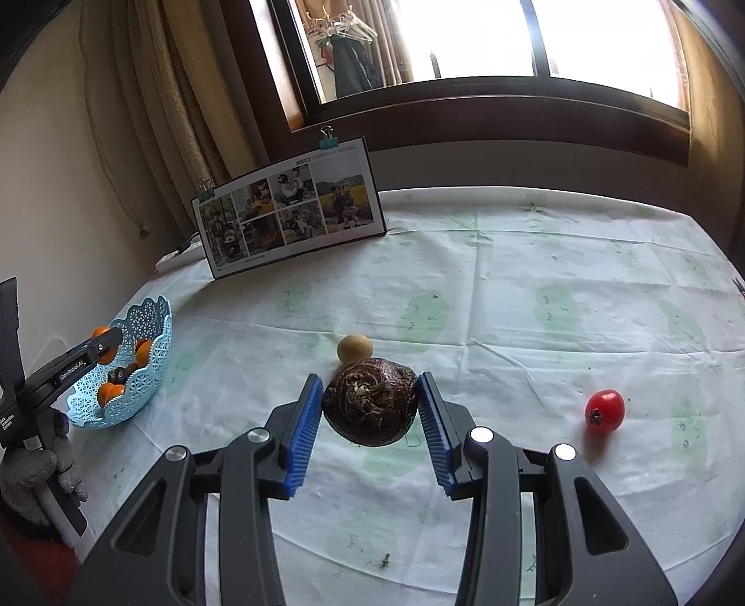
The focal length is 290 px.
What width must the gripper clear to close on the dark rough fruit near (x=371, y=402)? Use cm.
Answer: 3.8 cm.
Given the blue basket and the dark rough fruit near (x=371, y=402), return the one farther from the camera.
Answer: The blue basket.
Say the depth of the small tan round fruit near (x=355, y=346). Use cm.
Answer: 21.5 cm.
